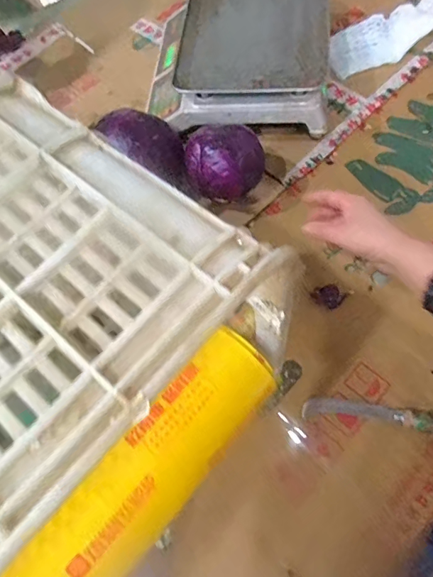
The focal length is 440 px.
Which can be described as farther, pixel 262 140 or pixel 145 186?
pixel 262 140

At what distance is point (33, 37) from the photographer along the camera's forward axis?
959 millimetres

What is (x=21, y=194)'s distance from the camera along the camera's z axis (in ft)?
1.054

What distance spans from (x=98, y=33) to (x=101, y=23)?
0.029 meters

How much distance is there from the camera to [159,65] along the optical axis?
0.849 meters

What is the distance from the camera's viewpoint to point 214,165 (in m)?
0.630

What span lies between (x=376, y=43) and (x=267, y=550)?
34.50 inches

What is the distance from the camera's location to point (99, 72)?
910 millimetres

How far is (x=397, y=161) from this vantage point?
0.732 meters

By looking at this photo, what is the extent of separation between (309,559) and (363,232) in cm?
37.2

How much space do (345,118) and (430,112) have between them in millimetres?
155

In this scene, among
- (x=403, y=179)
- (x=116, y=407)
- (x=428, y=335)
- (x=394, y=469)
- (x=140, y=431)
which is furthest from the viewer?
(x=403, y=179)

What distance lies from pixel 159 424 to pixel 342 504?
257mm

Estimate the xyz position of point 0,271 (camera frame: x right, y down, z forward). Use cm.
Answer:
(-14.1, -1.1, 29.6)

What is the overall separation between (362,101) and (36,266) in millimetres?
706

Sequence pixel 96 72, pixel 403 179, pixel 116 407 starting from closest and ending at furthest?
1. pixel 116 407
2. pixel 403 179
3. pixel 96 72

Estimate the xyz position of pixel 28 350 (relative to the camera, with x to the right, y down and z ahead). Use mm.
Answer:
(-112, 37, 272)

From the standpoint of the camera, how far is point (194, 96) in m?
0.718

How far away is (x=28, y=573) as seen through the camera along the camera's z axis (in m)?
0.376

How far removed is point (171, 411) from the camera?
416 mm

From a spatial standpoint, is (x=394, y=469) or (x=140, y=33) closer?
(x=394, y=469)

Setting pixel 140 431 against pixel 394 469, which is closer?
pixel 140 431

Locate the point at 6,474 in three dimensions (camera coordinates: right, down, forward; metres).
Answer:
(-0.110, 0.098, 0.240)
